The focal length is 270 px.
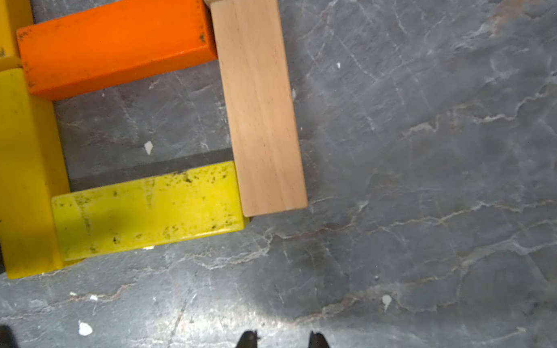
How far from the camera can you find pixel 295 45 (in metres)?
0.134

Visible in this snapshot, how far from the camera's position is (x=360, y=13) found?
0.132 m

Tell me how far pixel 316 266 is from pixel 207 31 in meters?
0.114

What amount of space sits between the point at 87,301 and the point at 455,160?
0.652 feet

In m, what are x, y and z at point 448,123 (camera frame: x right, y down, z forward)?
(0.080, -0.022, 0.127)

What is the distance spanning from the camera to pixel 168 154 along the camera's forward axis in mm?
141

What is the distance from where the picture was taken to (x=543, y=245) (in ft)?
0.399

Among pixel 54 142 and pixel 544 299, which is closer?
pixel 544 299

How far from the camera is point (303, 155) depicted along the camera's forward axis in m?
0.134

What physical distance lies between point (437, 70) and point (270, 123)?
0.270 ft

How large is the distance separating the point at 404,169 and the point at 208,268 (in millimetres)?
107

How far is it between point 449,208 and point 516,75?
64mm

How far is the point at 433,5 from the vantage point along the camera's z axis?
128 mm

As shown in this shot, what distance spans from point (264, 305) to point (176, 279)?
0.047m

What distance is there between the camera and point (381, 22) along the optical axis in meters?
0.131

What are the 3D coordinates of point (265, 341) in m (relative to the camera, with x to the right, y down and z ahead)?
(-0.006, 0.080, 0.135)

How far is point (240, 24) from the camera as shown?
123 millimetres

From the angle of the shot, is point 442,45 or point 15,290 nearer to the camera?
point 442,45

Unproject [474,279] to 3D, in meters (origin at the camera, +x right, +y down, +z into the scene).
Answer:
(0.094, 0.047, 0.125)

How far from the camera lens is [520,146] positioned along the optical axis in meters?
0.123
